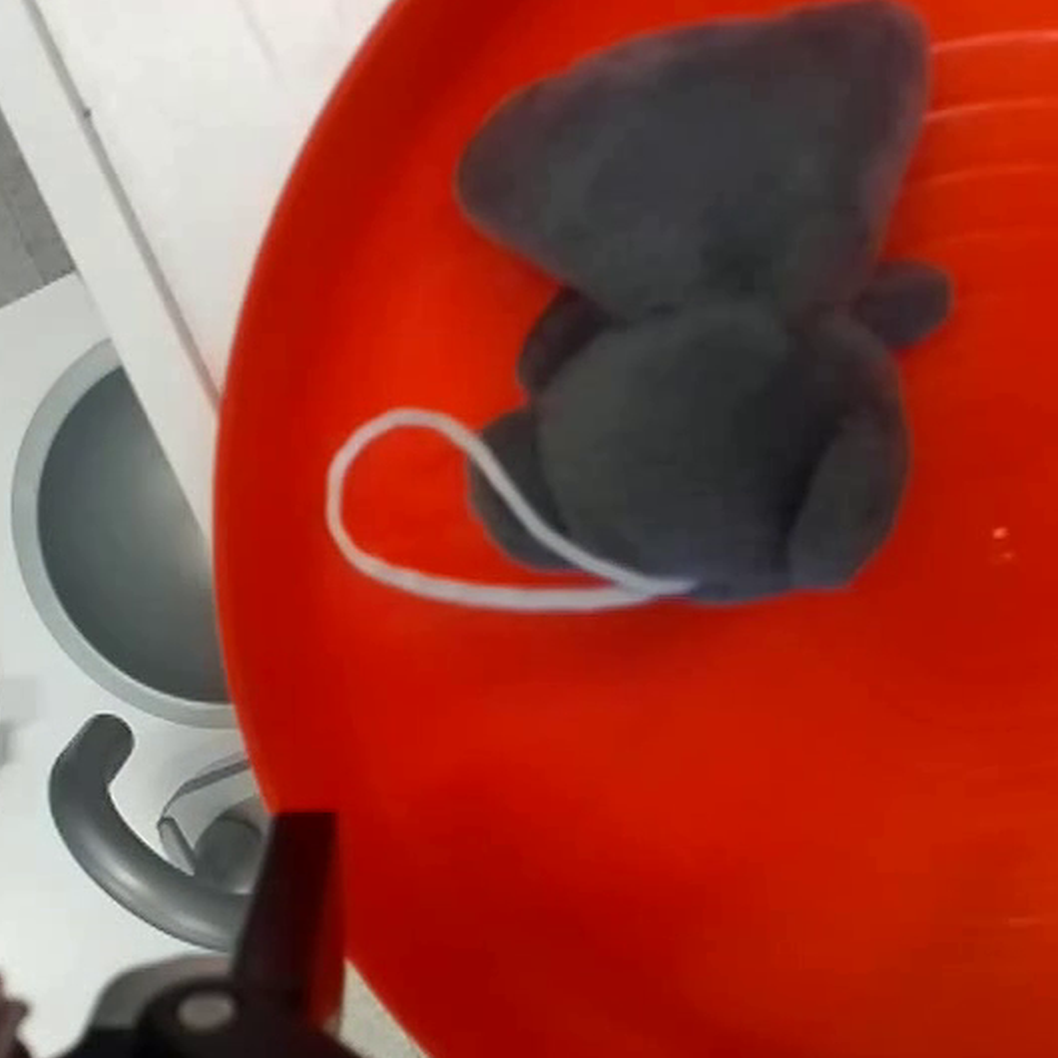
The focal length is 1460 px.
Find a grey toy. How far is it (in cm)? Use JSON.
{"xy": [683, 174], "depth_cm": 14.0}
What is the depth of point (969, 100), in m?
0.167
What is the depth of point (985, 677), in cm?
18.3
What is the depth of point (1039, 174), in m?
0.168
